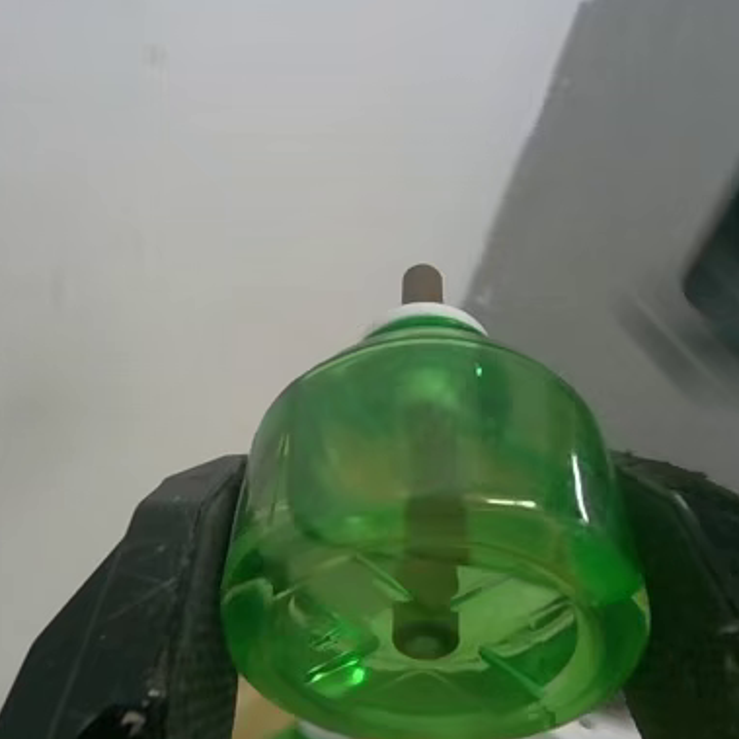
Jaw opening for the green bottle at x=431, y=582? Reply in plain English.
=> Measured across, the green bottle at x=431, y=582 comes to 4.8 centimetres.
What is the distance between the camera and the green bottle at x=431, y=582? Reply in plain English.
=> The distance from the camera to the green bottle at x=431, y=582 comes out to 7.4 centimetres.
